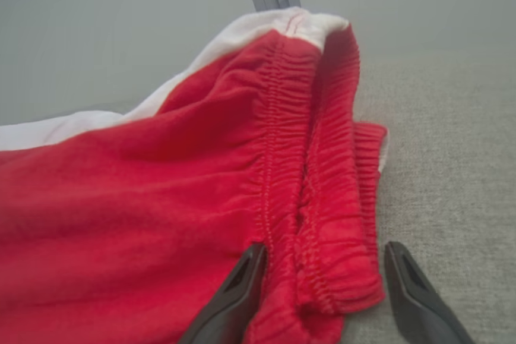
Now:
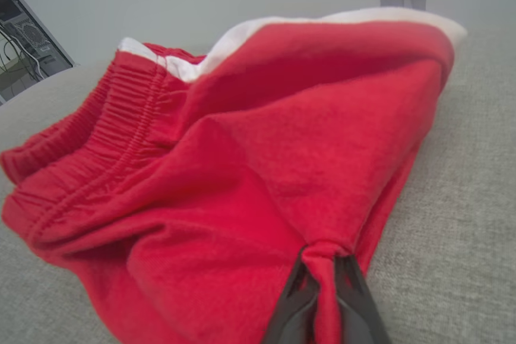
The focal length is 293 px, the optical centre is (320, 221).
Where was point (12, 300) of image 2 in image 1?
out of view
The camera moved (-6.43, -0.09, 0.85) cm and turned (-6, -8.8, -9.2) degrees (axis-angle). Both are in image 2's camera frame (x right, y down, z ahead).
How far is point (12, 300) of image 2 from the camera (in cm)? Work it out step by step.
In image 1: out of view, so can't triangulate
Estimated depth ≈ 14.8 cm
